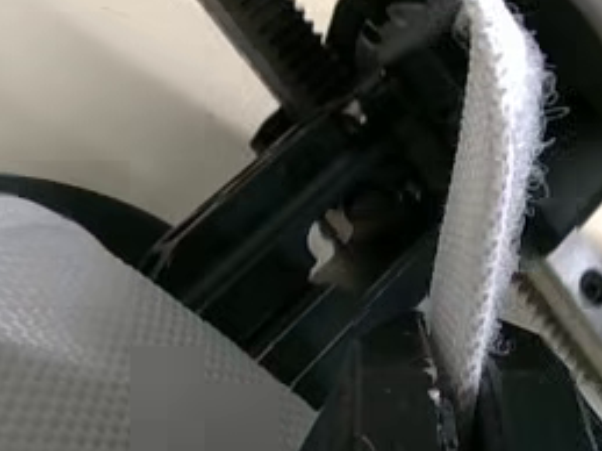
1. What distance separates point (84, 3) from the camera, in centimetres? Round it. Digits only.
24
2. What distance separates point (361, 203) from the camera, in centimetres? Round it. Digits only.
13
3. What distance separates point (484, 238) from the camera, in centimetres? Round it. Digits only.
9
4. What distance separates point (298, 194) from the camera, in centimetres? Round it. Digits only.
13
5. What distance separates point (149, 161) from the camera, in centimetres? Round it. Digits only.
21
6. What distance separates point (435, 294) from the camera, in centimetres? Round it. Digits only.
9
